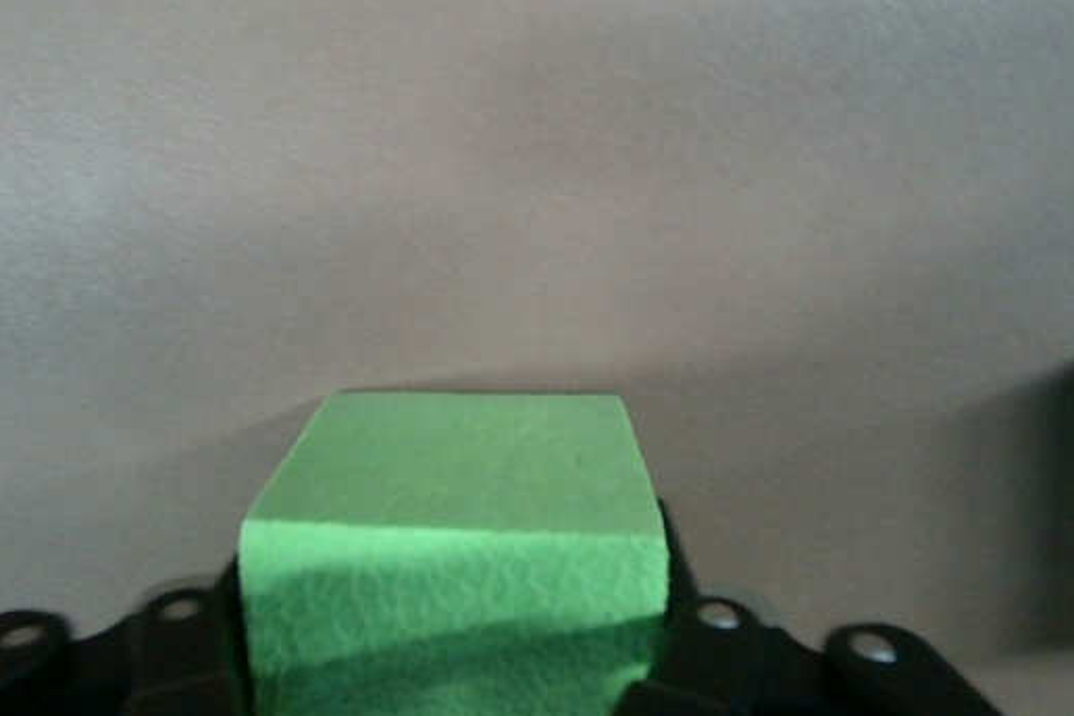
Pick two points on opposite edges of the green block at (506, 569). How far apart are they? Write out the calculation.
Actual span ≈ 6.0 cm
Endpoints: (242, 569), (667, 569)
Span in pixels = 667 - 242 = 425 px
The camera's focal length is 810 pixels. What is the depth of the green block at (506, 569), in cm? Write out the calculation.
Distance = focal length × actual span / span in pixels = 810 × 6.0 / 425 = 11.4 cm
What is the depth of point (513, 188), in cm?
16.2
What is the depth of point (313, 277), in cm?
16.4
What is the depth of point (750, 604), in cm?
17.7
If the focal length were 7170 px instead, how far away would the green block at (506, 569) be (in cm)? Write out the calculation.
Distance = focal length × actual span / span in pixels = 7170 × 6.0 / 425 = 101.2 cm
